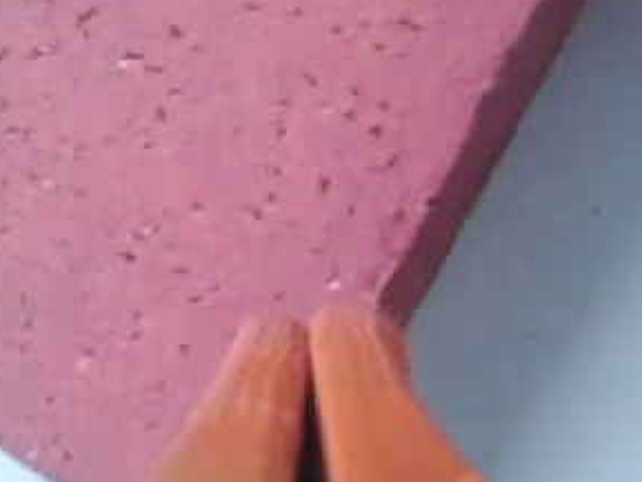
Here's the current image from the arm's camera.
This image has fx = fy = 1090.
Quick check: how far is pixel column 101, row 294 from pixel column 463, row 358? I need it in m. Leave out the unit. 0.070
If I drew a straight line from pixel column 132, row 409 to pixel column 12, row 434, how long would it be? I need it in m. Leave out the unit. 0.022
What's the depth to pixel column 243, row 414? I need it in m. Leave out the unit. 0.095
